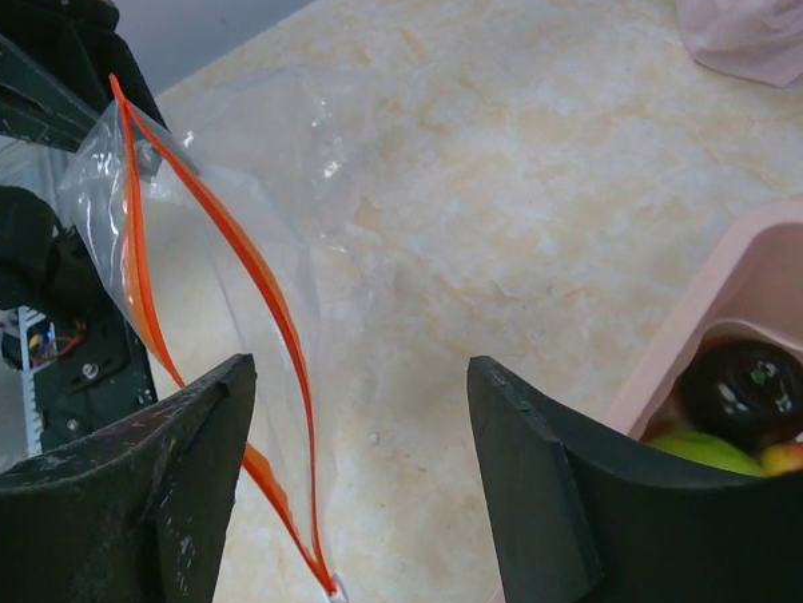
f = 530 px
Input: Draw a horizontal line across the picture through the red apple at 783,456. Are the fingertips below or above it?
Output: above
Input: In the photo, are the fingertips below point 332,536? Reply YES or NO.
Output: NO
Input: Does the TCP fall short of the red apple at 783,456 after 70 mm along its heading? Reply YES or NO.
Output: NO
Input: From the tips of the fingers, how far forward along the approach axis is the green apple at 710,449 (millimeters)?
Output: 32
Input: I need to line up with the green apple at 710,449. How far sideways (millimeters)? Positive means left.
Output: -181
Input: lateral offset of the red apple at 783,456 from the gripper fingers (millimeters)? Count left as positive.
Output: -228
